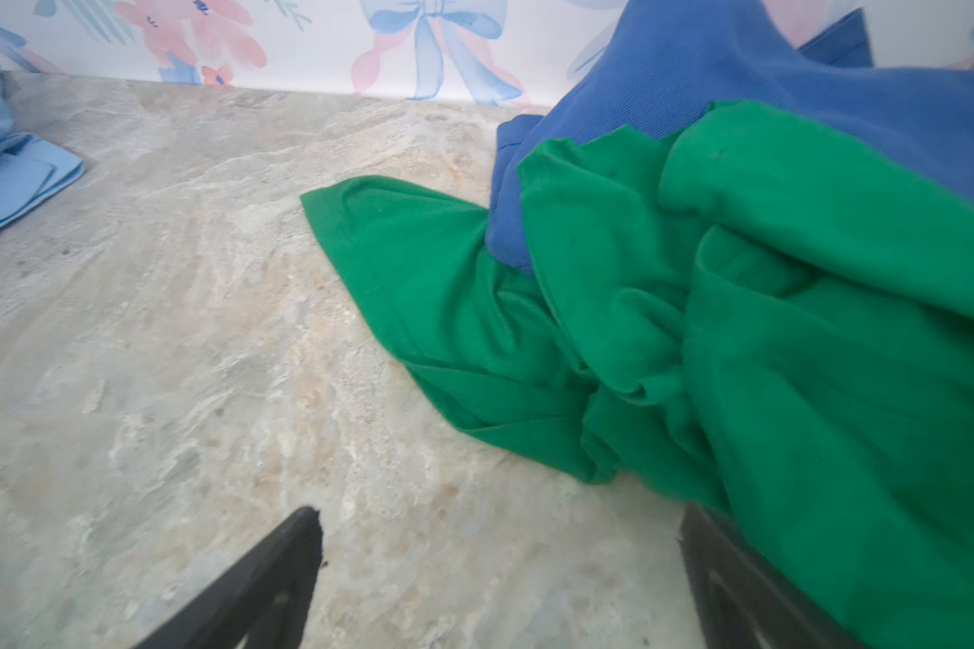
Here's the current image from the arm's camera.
**how far from the blue cloth @ <671, 43> are the gripper tips right now
[millimetres]**
I'd put it at 233 mm.

